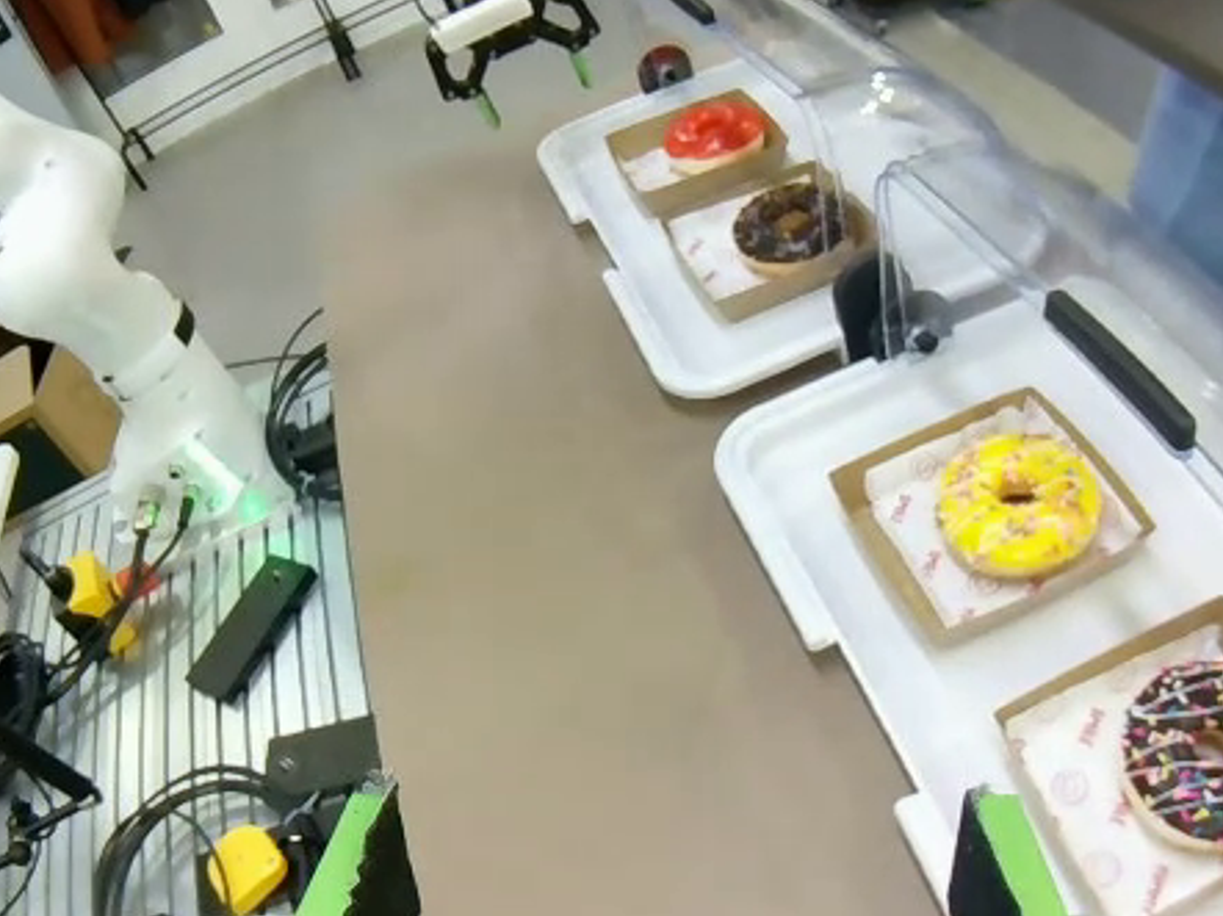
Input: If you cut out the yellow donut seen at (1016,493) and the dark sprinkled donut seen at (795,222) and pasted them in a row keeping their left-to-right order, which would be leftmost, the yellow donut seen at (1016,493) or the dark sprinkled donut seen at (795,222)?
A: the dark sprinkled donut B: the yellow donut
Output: A
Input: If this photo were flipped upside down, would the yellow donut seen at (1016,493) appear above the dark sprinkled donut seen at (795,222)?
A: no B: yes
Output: B
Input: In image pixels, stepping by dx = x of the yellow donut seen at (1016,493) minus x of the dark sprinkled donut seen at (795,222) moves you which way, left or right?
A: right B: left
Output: A
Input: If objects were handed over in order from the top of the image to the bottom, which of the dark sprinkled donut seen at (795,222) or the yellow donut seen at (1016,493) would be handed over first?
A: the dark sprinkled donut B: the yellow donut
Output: A
